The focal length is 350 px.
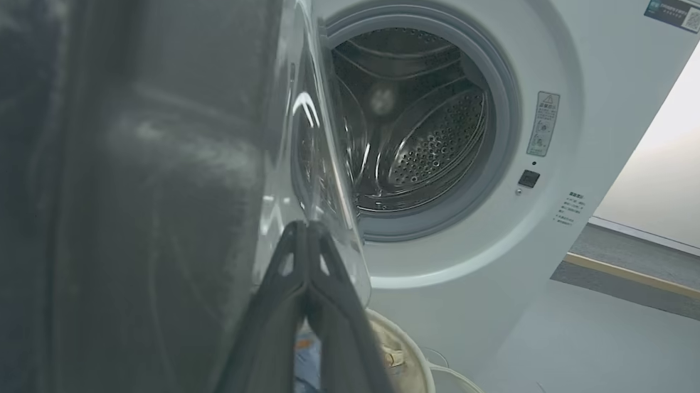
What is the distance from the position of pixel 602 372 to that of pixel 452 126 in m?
0.741

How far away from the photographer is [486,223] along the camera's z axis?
53.8cm

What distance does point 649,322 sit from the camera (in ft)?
3.988

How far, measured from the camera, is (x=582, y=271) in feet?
4.229

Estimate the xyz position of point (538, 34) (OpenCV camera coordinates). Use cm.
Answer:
(22.0, -19.0, 42.4)

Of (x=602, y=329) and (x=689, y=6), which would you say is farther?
(x=602, y=329)

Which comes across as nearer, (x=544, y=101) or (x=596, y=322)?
(x=544, y=101)

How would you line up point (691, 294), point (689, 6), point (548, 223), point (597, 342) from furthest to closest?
1. point (691, 294)
2. point (597, 342)
3. point (548, 223)
4. point (689, 6)

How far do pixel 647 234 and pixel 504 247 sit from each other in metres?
1.447

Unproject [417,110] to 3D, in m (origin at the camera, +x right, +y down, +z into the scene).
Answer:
(0.147, -0.191, 0.794)

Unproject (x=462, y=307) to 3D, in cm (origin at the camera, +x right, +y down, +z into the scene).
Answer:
(17.8, 17.9, 58.2)

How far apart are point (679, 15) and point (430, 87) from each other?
42.3 centimetres

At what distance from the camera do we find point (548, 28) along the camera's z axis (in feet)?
1.372

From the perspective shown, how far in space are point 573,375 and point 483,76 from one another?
82.3cm

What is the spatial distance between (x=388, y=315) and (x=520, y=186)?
0.291 metres

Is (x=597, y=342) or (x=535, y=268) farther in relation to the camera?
(x=597, y=342)

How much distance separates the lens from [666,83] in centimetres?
42.2

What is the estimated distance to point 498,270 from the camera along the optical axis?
0.548 m

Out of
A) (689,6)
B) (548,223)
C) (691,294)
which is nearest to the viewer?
(689,6)

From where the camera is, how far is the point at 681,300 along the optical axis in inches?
50.29

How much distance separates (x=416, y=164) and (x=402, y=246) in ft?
1.066

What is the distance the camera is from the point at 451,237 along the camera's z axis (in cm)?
55.4

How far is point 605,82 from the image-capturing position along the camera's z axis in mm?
427
